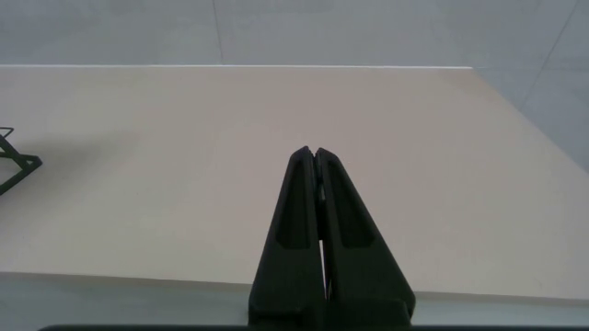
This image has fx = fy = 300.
Has point (75, 273) got more than 0.7 m of space between it and the camera? Return a boolean.
false
distance from camera to the counter located at (184, 165)? Reply in plain English.
From the lens, the counter located at (184, 165) is about 0.461 m away.
i need the depth for point (59, 19)
Reply in plain English.
The z-distance from the camera to point (59, 19) is 0.728 m.
what depth is point (550, 211) at
Reply in plain English.
The depth of point (550, 211) is 0.388 m.
How far off is the counter located at (184, 165) from point (59, 19)? Reply in plain English.
Measured point to point, point (59, 19) and the counter located at (184, 165) are 0.600 m apart.
Point (234, 232) is how far from the camera? Reply in plain English.
Measured from the camera, point (234, 232) is 0.374 m away.
Which has the lower depth value, point (357, 136) or point (78, 17)? Reply in plain English.
From the camera's viewpoint, the closer of point (357, 136) and point (78, 17) is point (357, 136).
Give me the depth of point (31, 57). Reply in plain English.
The camera sees point (31, 57) at a depth of 0.787 m.
